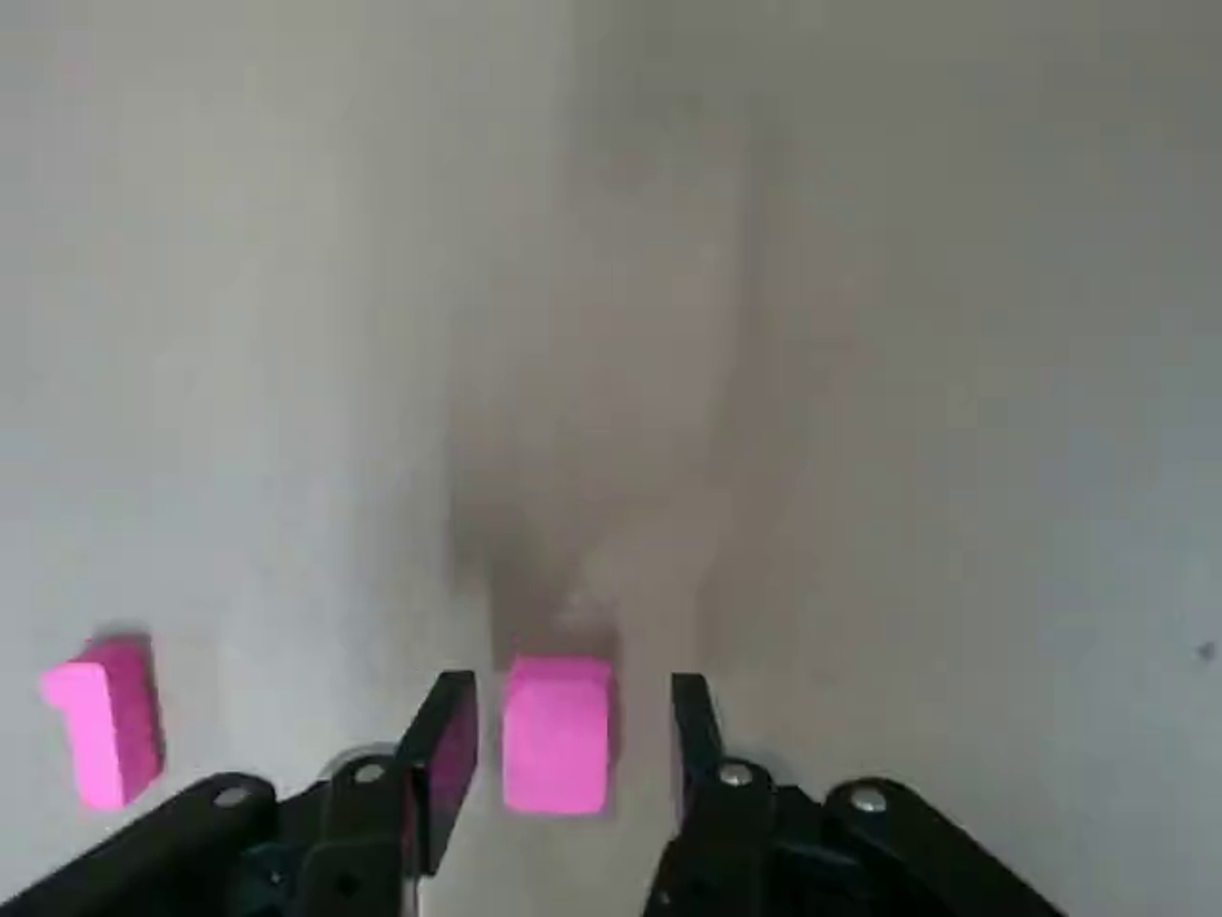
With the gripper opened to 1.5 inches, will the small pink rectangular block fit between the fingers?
Yep.

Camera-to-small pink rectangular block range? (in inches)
6.5 inches.

